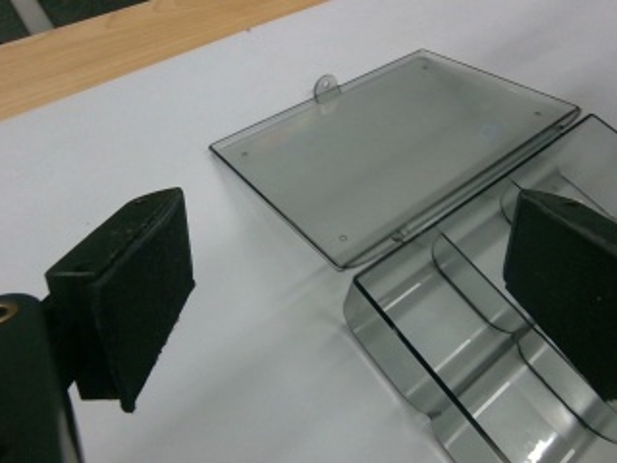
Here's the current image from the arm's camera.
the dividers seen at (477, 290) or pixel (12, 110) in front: the dividers seen at (477, 290)
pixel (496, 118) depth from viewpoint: 0.293 metres
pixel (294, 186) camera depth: 0.248 metres
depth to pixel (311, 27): 0.326 metres
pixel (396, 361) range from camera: 0.174 metres
